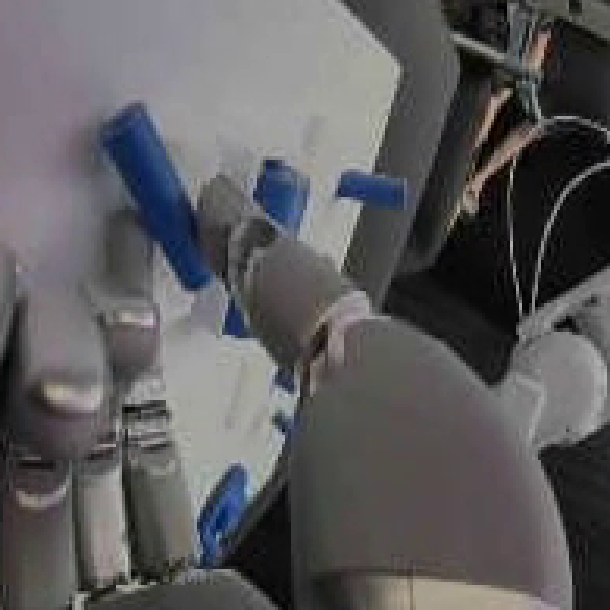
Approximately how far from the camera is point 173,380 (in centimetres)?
19.2

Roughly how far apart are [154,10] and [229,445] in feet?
0.828

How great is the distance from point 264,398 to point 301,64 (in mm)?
211

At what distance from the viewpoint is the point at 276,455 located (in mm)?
473

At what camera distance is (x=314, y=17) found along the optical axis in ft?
0.607

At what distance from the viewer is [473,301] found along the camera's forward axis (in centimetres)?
338.4

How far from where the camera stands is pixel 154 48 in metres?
0.111

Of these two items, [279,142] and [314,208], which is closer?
[279,142]

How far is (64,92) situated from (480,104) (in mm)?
1516

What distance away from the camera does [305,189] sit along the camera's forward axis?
0.170 meters

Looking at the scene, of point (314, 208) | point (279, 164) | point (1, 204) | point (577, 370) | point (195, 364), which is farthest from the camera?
point (577, 370)

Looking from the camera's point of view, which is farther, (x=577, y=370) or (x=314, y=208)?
(x=577, y=370)

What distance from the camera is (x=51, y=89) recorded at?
3.39 inches

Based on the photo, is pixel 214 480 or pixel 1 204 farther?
pixel 214 480

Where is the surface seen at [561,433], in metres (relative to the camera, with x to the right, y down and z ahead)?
(0.243, 0.089, 0.356)

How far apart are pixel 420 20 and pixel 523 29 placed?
1.067 m

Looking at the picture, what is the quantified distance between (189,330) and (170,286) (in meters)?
0.038

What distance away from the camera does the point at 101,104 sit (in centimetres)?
10.2

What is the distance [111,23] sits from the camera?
0.094 m

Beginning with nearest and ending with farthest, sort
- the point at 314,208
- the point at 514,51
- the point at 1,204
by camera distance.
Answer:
the point at 1,204
the point at 314,208
the point at 514,51

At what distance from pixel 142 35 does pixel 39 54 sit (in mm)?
34

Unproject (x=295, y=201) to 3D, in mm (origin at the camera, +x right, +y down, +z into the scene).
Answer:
(-3, -32, 164)

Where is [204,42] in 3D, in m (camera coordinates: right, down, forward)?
(-0.031, -0.071, 0.129)
